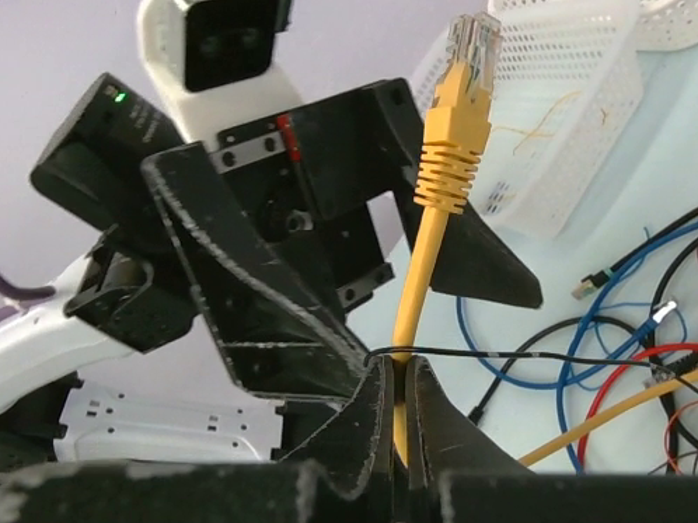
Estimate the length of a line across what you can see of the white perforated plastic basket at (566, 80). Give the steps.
True span ≈ 24.8 cm
Edges: (541, 236), (579, 0)
Span in pixels = √((579 - 541)² + (236 - 0)²) = 239 px
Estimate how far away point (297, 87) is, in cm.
72.0
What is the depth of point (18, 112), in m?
0.604
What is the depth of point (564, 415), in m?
0.490
